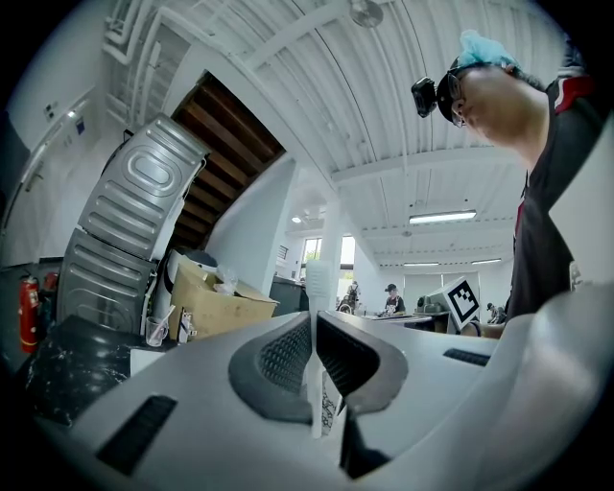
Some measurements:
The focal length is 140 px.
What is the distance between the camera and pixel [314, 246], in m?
about 3.630 m
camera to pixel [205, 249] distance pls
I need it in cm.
about 222.7 cm
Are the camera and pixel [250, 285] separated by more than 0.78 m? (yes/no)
yes
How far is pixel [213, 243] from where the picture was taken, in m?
about 2.115 m
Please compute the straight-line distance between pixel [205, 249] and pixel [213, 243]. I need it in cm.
about 29.5 cm
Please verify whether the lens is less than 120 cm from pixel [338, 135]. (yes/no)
no
